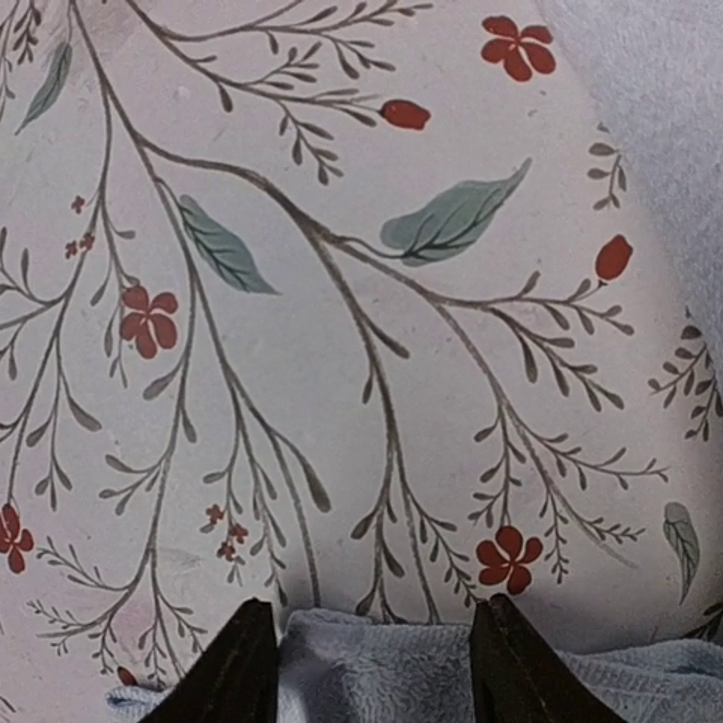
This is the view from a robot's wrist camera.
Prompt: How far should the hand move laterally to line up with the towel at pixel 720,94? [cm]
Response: From here, 7.3cm right.

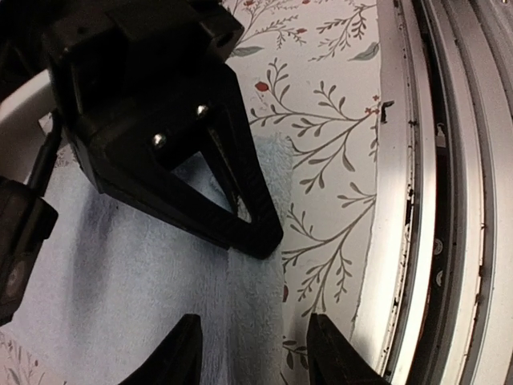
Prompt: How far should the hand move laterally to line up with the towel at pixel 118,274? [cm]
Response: From here, 8.9cm left.

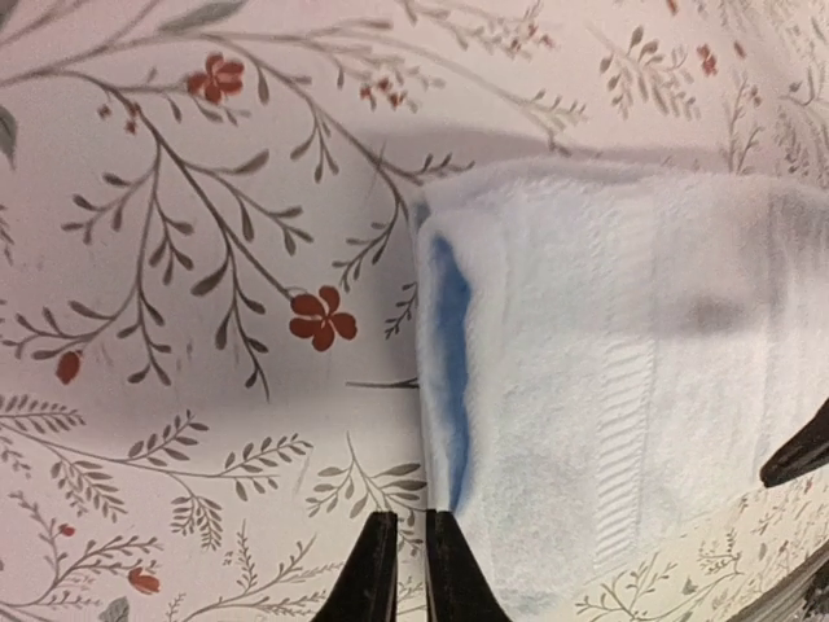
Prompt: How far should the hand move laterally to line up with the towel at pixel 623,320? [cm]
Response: From here, 7.5cm right.

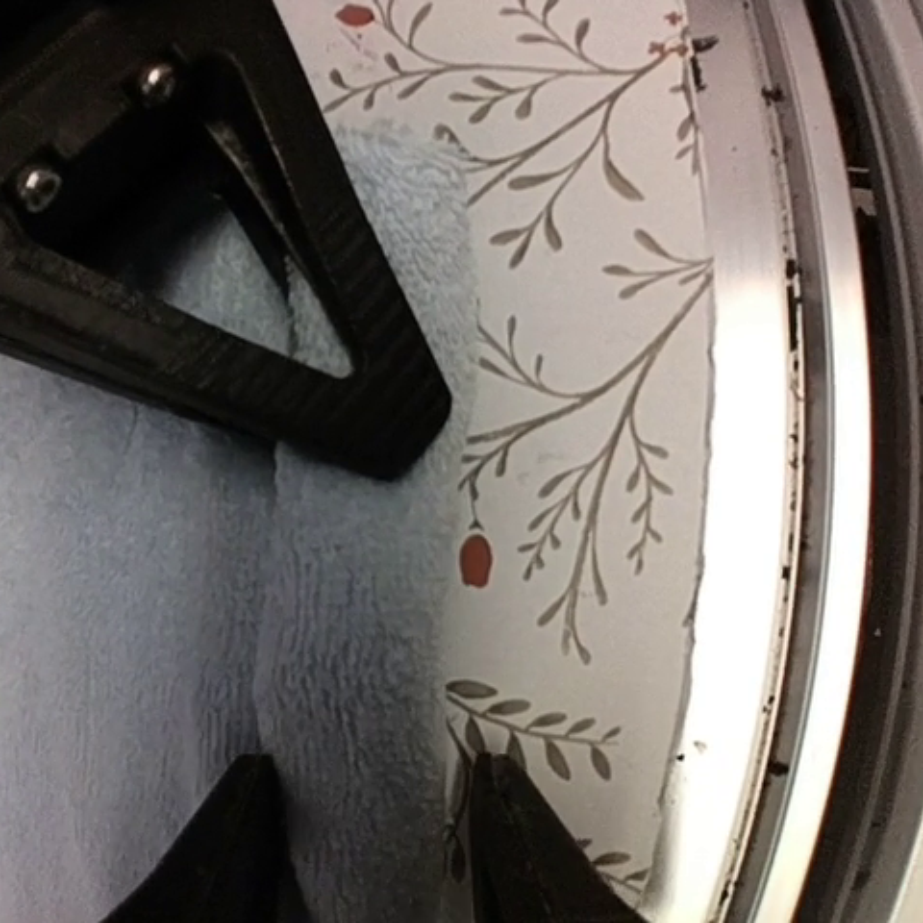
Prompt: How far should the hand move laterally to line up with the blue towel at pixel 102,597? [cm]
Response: From here, 5.4cm left.

